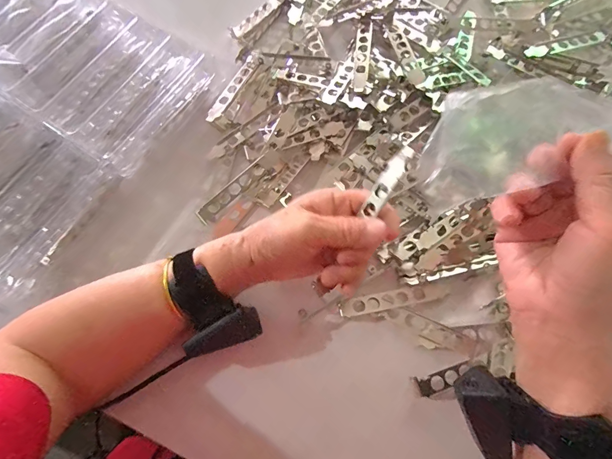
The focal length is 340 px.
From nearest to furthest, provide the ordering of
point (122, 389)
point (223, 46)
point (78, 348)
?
point (78, 348) < point (122, 389) < point (223, 46)

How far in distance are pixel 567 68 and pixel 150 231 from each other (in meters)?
0.543

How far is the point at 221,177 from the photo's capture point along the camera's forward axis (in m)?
0.413

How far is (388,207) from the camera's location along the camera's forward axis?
297 mm

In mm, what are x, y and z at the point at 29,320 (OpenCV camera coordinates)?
(-241, 79, 297)

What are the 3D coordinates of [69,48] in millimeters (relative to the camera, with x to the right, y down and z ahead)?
(-292, -224, 418)

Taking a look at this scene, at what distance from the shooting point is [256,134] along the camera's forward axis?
1.367 ft

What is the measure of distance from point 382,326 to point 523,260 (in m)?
0.153

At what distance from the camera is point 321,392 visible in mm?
341

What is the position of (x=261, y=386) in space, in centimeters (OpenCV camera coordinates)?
(-4.5, 15.9, 34.6)

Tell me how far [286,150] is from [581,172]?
0.916ft

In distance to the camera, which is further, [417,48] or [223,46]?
[223,46]

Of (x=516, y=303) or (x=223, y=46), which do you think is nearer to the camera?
(x=516, y=303)

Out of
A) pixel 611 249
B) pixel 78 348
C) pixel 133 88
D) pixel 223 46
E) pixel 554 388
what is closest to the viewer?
pixel 611 249

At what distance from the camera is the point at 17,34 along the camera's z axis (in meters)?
0.413

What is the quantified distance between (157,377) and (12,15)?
475 millimetres

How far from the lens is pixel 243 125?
1.382 ft

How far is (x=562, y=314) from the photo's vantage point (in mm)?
219

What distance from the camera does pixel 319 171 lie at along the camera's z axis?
40.3 centimetres

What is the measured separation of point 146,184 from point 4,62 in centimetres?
21.1

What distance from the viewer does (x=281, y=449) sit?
0.324 m

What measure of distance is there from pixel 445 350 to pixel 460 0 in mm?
483

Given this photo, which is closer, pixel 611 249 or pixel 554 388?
pixel 611 249
